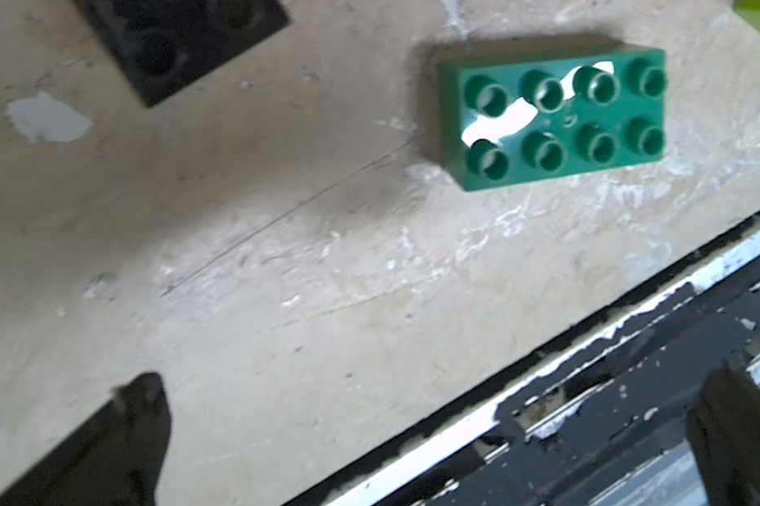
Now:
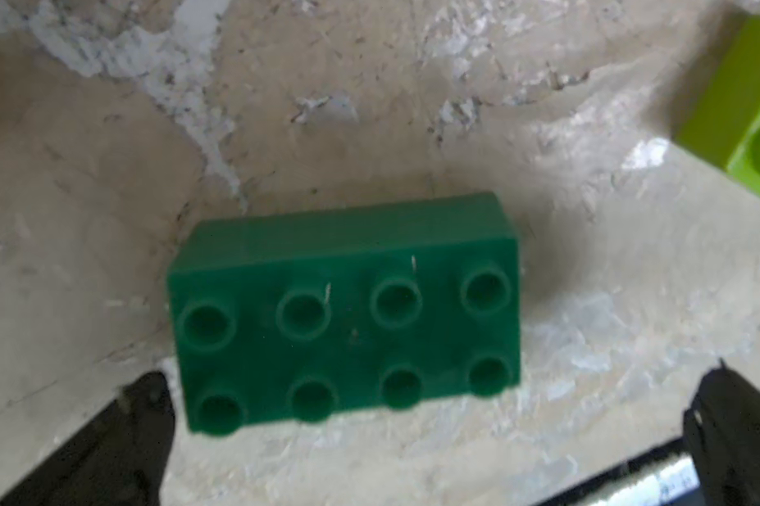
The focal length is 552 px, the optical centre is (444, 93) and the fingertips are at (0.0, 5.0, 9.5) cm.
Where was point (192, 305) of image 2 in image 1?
[486, 87]
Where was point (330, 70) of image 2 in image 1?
out of view
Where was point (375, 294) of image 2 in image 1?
[592, 83]
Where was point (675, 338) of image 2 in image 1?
[732, 152]
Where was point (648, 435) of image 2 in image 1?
[715, 226]
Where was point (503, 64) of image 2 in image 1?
out of view
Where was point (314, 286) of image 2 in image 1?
[558, 77]
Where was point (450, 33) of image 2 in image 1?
out of view
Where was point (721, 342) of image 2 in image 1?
[759, 156]
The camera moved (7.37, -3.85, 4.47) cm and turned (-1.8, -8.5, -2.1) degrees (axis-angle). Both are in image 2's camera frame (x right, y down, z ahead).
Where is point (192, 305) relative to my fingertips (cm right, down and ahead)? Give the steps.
In image 1: (486, 87)
Lens distortion: small
Without the rotation = (486, 87) rotated by (1.8, 8.5, 2.1) degrees = (571, 72)
Parallax in x = 571 − 192 = 379 px
Pixels from centre = 571 − 444 = 127 px
Depth = (focal length × move right − pixels from centre × move ahead) / parallax = (552 × 7.37 − 127 × 4.47) / 379 = (4068.24 − 567.69) / 379 = 3500.55 / 379 = 9.2 cm
Right of the camera ≈ -4.2 cm
Down from the camera ≈ 3.3 cm
From the fingertips = (right, down, depth) − fingertips = (-4.2, 3.3, 9.2) − (0.0, 5.0, 9.5) = (-4.2, -1.7, -0.3) cm
Would the fingertips close on that exact spot? maybe
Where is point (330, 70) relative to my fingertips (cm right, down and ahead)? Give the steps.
In image 1: out of view, so can't triangulate
Depth ≈ 11.2 cm
Right of the camera = (x − centre x) × depth / focal length = (330 − 444) × 11.2 / 552 = -2.3 cm
Down from the camera = (y − centre y) × depth / focal length = (70 − 93) × 11.2 / 552 = -0.5 cm
From the fingertips = (right, down, depth) − fingertips = (-2.3, -0.5, 11.2) − (0.0, 5.0, 9.5) = (-2.3, -5.5, 1.7) cm
Would the fingertips close on that exact spot? no
